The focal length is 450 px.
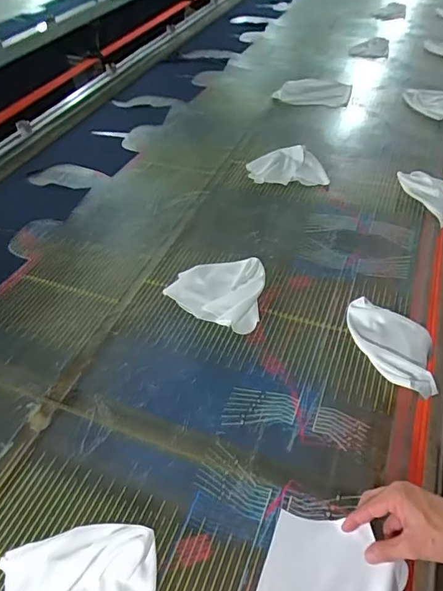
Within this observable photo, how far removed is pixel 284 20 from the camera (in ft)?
6.801

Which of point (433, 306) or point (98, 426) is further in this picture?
point (433, 306)

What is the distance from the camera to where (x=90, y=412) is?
71.3 centimetres

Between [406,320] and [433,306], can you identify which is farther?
[433,306]

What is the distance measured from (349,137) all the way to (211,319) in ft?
2.669

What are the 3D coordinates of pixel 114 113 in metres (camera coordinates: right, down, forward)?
(-0.344, -0.583, 1.440)

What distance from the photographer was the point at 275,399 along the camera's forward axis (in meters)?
0.707

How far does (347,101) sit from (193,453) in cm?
128.3

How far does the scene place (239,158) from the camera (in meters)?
1.196

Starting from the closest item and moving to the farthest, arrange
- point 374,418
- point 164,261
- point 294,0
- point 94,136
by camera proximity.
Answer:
point 374,418 < point 164,261 < point 94,136 < point 294,0

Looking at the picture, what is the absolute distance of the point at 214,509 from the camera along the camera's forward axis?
0.596 meters

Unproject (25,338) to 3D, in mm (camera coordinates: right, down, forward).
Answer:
(-356, 77, 814)

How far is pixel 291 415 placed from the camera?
687 mm

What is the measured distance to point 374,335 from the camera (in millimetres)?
771

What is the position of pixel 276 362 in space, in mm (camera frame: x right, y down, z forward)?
(91, 111, 746)

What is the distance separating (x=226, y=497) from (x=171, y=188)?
0.804m

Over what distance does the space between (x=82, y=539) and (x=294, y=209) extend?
30.46 inches

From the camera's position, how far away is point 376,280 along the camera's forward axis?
0.872 meters

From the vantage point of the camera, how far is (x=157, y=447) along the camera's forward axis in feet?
2.201

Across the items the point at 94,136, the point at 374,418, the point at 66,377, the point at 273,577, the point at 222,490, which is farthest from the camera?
the point at 94,136

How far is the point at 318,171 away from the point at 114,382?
73.9 cm

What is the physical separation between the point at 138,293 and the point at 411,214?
0.642 meters

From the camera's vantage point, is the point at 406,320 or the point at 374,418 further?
the point at 406,320
